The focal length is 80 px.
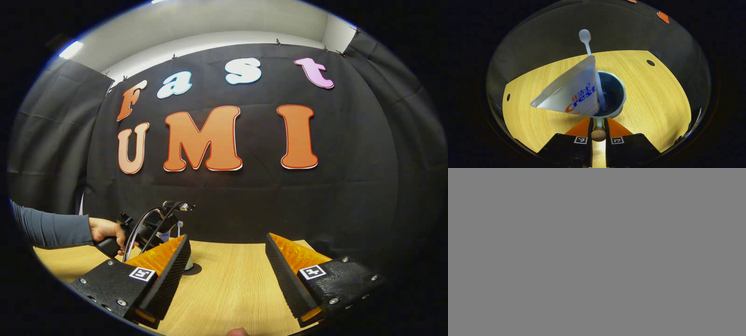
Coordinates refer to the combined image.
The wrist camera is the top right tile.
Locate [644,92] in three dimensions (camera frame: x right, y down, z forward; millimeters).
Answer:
(215, 33, 286)

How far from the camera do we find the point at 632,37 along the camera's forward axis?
333 mm

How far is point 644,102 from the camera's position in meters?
0.259

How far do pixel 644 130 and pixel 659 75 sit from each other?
37.9cm

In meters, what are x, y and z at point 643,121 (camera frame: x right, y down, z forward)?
(0.182, 0.157, 0.216)

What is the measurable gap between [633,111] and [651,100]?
0.370 ft

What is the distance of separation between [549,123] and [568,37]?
1.456 ft

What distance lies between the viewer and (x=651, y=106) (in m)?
0.247

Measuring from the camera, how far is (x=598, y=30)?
27.3 centimetres

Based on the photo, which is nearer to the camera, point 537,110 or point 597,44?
point 537,110

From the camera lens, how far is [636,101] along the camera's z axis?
0.264 meters

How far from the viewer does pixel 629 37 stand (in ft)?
1.097

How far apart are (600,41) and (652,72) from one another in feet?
1.193

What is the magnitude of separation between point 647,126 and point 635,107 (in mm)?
112

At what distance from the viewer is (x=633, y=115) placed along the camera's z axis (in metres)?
0.233

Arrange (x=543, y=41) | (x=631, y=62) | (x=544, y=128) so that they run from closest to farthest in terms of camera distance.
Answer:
(x=544, y=128) < (x=543, y=41) < (x=631, y=62)

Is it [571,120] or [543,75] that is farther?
[543,75]

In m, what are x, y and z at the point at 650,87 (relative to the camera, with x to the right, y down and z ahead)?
(0.261, 0.013, 0.298)

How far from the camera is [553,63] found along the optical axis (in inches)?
15.10

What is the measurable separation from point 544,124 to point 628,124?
325 mm

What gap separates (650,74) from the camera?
34.6 centimetres

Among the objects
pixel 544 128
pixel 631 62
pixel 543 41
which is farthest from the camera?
pixel 631 62

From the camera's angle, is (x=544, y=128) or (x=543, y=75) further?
(x=543, y=75)
